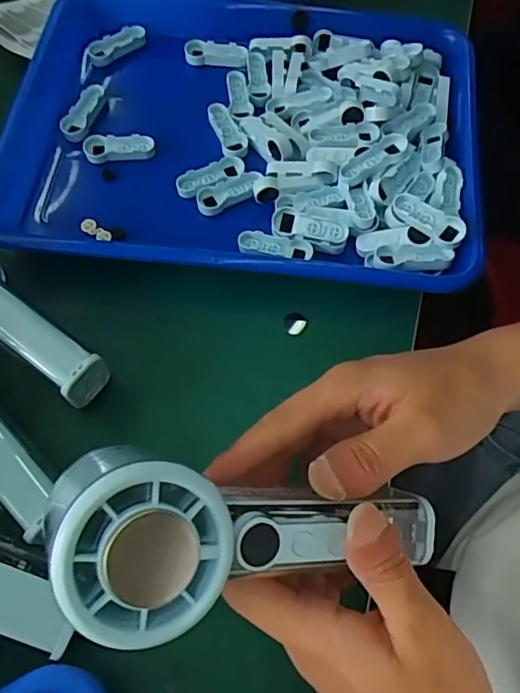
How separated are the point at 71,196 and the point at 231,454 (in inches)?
9.75

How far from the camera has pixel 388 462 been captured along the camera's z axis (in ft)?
0.708

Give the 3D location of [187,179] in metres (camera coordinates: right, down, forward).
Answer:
(-0.051, -0.117, 0.385)

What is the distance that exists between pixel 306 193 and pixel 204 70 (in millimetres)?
144

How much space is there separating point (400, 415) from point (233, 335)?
0.161m

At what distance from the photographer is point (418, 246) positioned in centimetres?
35.3

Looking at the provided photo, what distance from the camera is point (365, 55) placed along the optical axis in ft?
1.382

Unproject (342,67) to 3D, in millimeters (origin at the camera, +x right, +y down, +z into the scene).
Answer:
(64, -215, 423)

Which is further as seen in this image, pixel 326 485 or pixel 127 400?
pixel 127 400

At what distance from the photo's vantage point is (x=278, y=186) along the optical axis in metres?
0.377

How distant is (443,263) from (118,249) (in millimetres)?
205

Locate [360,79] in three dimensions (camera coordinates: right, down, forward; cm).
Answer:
(7.5, -19.9, 40.8)

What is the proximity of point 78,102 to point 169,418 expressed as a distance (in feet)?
0.808

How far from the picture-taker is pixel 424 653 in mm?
196

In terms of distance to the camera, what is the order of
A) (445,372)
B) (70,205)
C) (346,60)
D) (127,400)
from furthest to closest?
(346,60) → (70,205) → (127,400) → (445,372)

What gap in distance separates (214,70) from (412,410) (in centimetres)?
33.5

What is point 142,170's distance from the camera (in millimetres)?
395

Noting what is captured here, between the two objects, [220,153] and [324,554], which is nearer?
[324,554]

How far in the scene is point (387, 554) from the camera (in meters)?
0.202

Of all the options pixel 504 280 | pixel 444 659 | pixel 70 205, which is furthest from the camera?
pixel 504 280

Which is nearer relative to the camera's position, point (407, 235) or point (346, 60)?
point (407, 235)

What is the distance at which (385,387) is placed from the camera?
231mm

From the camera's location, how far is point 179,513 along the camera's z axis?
0.585 ft
